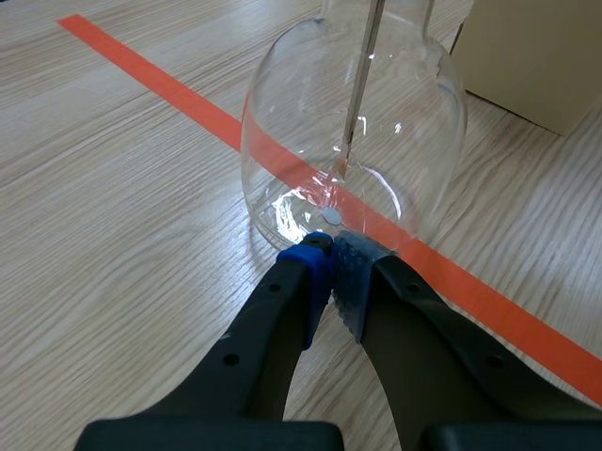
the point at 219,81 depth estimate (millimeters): 265
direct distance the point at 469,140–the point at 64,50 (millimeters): 306
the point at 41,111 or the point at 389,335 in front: point at 389,335
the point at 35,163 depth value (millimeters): 213
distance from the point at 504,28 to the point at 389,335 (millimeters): 231
